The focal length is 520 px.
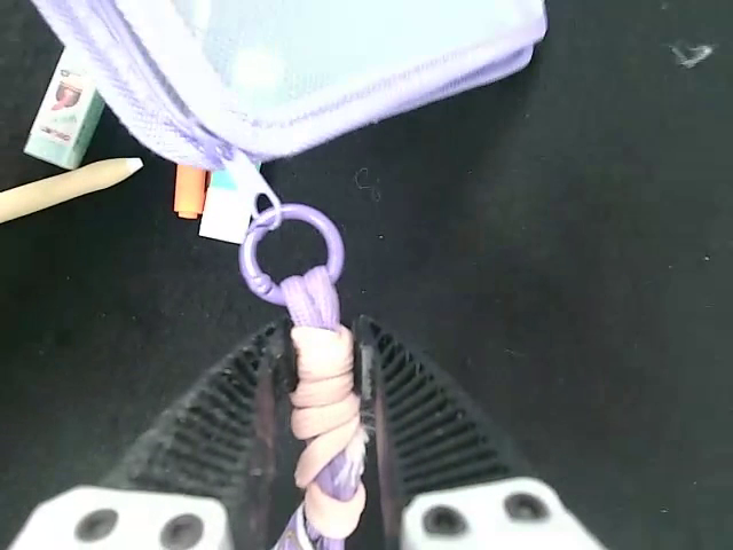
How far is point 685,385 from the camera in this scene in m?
0.283

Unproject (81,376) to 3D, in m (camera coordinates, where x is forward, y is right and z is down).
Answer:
(0.228, -0.121, 0.047)

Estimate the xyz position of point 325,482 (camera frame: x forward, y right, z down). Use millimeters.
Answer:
(120, -8, 50)

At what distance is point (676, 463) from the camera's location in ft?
0.927

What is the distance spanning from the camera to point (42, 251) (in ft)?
0.734

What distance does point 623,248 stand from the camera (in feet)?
0.899

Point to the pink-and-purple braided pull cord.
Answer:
[315, 390]

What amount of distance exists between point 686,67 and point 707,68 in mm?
13

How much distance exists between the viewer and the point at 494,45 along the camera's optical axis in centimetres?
22.5

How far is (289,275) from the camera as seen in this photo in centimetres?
24.1

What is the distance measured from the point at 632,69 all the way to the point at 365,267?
0.175 m

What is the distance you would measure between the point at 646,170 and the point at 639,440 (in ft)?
0.471

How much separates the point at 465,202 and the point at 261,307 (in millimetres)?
111

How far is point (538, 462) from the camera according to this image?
0.268 metres

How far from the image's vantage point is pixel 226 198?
0.732 feet
